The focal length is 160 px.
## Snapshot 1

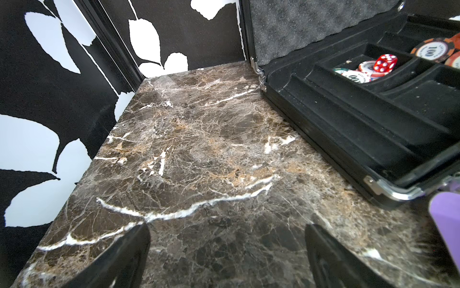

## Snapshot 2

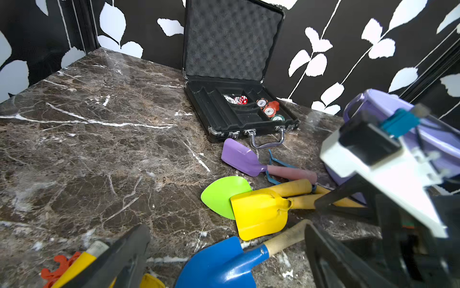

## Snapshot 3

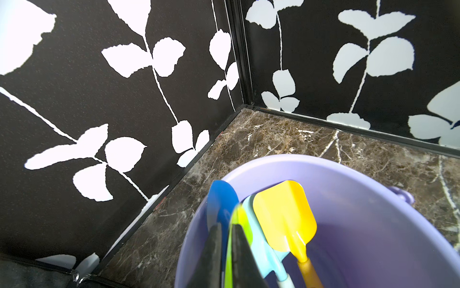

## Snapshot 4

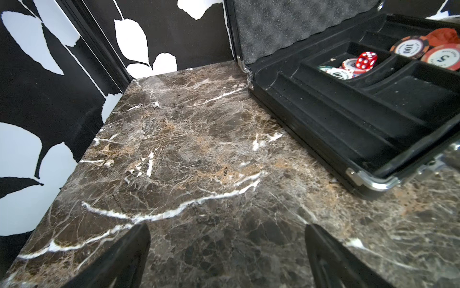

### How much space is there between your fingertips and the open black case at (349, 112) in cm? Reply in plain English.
Something like 20 centimeters.

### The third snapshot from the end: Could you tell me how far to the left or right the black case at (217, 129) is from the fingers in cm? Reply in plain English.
For the black case at (217, 129): 2 centimeters to the left.

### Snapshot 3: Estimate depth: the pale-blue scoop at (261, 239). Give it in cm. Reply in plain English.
I'd estimate 20 centimeters.

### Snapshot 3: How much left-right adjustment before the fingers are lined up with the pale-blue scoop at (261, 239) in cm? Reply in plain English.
That's 4 centimeters to the right.

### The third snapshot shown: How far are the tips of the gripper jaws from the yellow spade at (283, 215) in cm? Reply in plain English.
The yellow spade at (283, 215) is 13 centimeters away.

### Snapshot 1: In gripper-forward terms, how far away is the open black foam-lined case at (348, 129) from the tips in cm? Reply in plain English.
Roughly 11 centimeters.

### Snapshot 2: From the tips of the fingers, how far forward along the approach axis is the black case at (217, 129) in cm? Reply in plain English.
25 centimeters along the approach axis.

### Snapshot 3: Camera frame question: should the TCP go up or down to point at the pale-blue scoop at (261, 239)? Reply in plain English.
Move down in the image.

